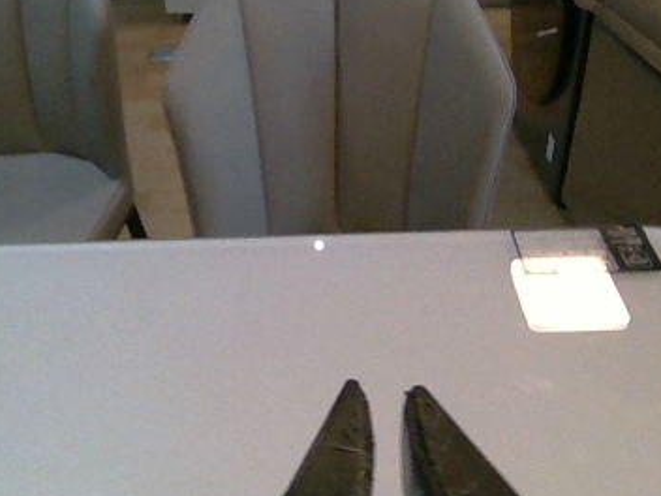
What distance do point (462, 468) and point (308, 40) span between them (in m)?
0.97

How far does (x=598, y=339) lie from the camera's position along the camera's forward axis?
0.65 m

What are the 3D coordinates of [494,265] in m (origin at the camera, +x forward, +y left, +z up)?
(0.736, -0.161, -0.017)

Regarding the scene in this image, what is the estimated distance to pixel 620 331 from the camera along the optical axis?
0.66m

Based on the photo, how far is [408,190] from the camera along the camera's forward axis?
3.547 feet

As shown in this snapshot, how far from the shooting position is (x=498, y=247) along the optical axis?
0.76m

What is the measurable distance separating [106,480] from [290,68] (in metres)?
0.64

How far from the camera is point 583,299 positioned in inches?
27.20

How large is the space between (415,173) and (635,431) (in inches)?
21.97

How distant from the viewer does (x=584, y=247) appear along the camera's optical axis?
0.76m

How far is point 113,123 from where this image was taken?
1.37 metres

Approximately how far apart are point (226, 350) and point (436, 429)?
1.882ft

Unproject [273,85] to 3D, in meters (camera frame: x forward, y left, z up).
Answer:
(1.014, 0.078, 0.221)

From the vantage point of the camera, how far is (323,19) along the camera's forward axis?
3.297 ft

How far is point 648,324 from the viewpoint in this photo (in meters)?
0.67

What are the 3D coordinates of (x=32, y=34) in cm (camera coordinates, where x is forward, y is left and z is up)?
(129.6, 52.2, 37.4)
